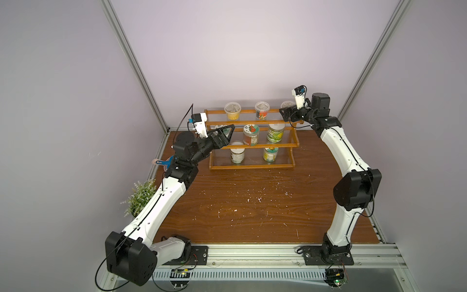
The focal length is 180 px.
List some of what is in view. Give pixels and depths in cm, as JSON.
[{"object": "red seed cup", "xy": [262, 108], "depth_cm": 84.1}, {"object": "strawberry lid seed jar", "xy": [251, 131], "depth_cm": 88.8}, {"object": "yellow seed cup", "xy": [232, 109], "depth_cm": 83.7}, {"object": "small green potted plant", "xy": [142, 191], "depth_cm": 75.7}, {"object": "white-lid jar", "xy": [237, 154], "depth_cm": 96.8}, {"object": "teal-lid jar", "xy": [270, 154], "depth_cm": 99.7}]
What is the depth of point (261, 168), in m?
1.028
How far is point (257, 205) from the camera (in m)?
0.892
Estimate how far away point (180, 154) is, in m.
0.542
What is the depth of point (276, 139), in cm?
93.2
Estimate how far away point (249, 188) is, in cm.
95.5
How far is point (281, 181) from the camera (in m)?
0.979
